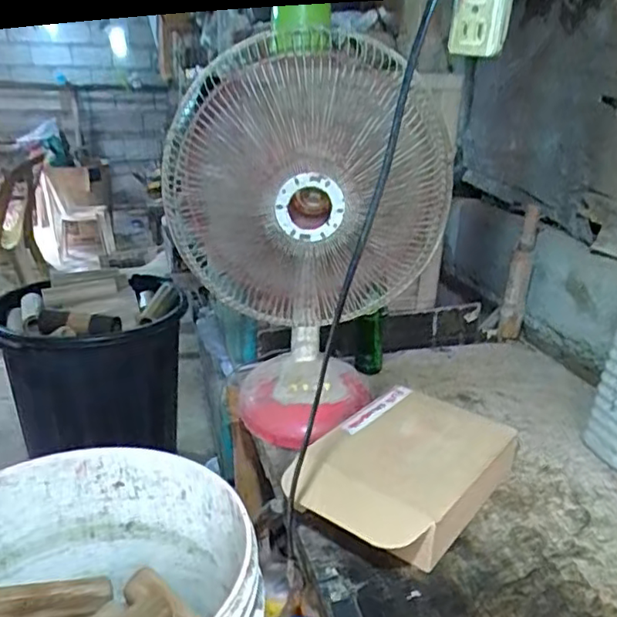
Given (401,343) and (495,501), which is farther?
(401,343)

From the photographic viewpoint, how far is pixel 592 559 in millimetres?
755

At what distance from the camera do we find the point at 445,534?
743 millimetres

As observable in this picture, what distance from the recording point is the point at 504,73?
138.8 cm

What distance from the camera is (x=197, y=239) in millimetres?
906

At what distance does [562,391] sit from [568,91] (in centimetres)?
59.6

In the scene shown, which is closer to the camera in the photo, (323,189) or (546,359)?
(323,189)

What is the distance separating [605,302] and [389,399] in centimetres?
55.3

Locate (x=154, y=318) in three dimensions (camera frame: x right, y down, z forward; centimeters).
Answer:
(-37.6, 2.4, 149.1)

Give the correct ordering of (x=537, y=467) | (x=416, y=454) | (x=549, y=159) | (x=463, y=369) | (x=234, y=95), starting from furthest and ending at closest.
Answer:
1. (x=549, y=159)
2. (x=463, y=369)
3. (x=537, y=467)
4. (x=416, y=454)
5. (x=234, y=95)

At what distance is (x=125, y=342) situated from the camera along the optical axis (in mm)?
1421

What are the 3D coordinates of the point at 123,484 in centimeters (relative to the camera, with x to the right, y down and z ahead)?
(-27.3, 26.1, 90.2)

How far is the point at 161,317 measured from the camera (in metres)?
1.487

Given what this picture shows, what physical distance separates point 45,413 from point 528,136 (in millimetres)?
1327

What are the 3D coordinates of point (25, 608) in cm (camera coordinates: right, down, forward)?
(-38.5, 40.8, 82.9)

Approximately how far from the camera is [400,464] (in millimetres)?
814

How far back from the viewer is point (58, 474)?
2.870ft

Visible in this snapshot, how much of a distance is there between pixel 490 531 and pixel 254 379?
0.478m

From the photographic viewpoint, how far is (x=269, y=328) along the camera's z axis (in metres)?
1.202

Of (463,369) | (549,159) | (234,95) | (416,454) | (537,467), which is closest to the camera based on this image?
(234,95)

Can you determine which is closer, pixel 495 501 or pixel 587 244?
pixel 495 501

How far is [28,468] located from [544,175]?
3.981 feet

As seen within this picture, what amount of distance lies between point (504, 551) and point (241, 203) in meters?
0.554
